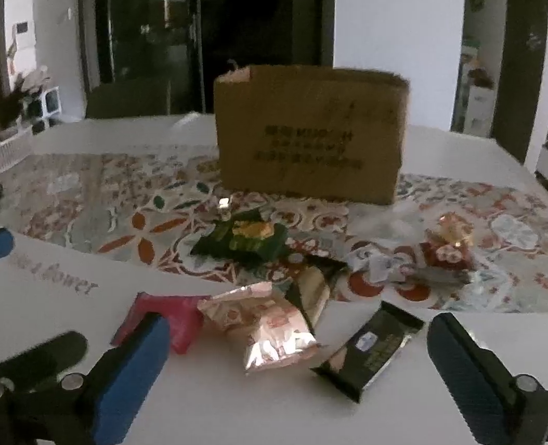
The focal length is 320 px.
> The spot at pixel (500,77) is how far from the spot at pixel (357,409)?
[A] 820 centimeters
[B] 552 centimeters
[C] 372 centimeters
C
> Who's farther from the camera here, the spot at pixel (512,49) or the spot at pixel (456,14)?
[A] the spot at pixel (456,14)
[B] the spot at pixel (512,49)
B
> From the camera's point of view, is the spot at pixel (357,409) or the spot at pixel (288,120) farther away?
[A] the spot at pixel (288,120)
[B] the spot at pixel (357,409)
A
